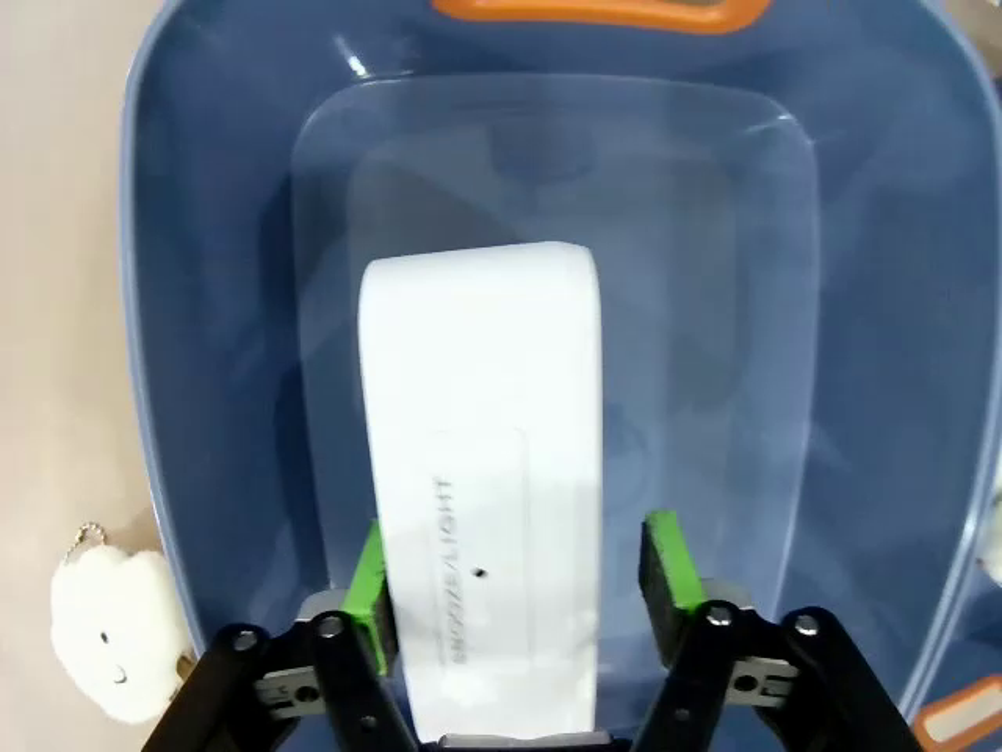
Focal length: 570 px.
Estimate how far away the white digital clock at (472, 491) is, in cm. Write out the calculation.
Real span ≈ 4.5 cm
Edge pixels: (374, 494), (600, 489)
Span in pixels = √((600 - 374)² + (494 - 489)²) = 226 px
Distance from the camera = focal length · real span / span in pixels = 570 · 4.5 / 226 = 11.3 cm
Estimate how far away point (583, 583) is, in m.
0.12
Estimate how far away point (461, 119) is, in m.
0.17
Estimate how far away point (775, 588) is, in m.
0.21
